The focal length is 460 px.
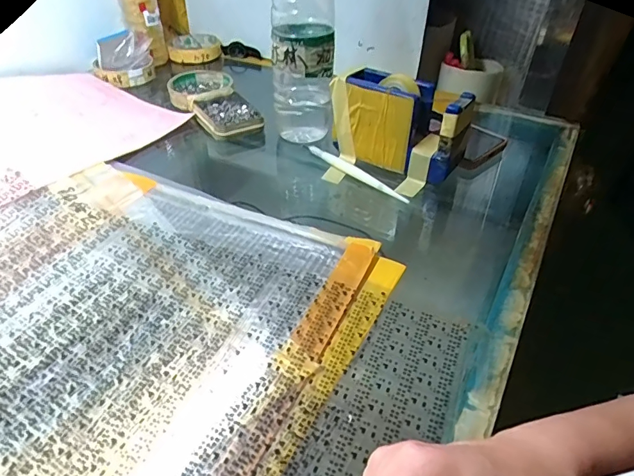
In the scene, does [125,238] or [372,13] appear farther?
[372,13]

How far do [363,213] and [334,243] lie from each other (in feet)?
0.54

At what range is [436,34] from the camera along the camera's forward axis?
24.41 inches

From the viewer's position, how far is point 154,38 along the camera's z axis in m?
0.70

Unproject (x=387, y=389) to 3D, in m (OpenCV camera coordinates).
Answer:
(0.042, 0.091, 0.272)

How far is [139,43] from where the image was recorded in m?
0.69

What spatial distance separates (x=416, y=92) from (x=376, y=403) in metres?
0.29

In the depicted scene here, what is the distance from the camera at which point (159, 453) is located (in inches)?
9.34

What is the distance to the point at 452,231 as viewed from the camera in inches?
26.35

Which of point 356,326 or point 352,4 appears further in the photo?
point 352,4

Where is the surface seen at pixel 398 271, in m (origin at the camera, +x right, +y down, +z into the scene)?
(0.062, 0.025, 0.349)

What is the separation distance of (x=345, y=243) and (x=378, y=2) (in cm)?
41.8

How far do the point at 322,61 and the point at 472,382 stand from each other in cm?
34.0

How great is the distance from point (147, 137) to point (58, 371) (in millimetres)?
324

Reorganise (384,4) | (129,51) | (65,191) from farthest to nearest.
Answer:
1. (129,51)
2. (384,4)
3. (65,191)

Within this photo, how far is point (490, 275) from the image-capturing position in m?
0.60

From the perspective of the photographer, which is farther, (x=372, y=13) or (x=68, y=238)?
(x=372, y=13)

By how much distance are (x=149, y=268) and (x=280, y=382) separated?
0.469 feet

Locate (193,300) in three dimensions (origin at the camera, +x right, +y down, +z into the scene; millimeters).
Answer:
(-86, 44, 319)

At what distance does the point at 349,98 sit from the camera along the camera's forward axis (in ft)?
1.50

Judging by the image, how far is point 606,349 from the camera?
1510mm

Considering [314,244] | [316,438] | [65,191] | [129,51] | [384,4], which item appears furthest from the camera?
[129,51]

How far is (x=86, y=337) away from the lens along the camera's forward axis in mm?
293
